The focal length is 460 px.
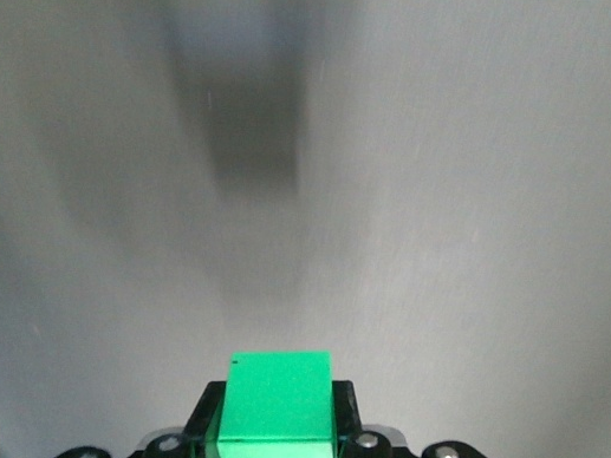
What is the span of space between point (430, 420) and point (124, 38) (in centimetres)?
28.8

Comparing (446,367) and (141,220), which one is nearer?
(141,220)

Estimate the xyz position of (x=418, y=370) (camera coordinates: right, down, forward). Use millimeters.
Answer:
(71, 88, 280)

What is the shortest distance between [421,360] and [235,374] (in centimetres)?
16.6

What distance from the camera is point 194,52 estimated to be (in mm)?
185

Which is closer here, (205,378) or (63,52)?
(63,52)

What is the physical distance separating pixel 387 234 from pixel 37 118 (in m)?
0.167

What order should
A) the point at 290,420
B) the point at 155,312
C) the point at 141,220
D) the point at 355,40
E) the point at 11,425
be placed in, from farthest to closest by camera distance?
the point at 11,425 → the point at 155,312 → the point at 141,220 → the point at 355,40 → the point at 290,420

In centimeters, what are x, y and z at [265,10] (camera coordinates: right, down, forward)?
(-1.5, -8.2, 17.5)

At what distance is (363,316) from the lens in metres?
0.257

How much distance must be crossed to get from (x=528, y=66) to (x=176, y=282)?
0.196 metres

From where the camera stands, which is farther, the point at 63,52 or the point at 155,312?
the point at 155,312

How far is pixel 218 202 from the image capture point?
0.221 m

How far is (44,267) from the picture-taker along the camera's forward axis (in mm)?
248

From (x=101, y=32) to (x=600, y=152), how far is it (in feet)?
0.701

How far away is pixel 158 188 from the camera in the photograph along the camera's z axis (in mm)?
218

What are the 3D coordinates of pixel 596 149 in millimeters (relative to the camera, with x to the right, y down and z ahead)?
(126, -35, 198)

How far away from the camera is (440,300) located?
248 millimetres

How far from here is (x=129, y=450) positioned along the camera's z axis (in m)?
0.343

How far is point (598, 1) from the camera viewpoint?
0.169 m

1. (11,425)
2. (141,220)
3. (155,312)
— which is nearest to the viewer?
(141,220)

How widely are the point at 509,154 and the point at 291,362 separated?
0.134 m

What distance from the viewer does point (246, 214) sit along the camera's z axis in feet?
0.735
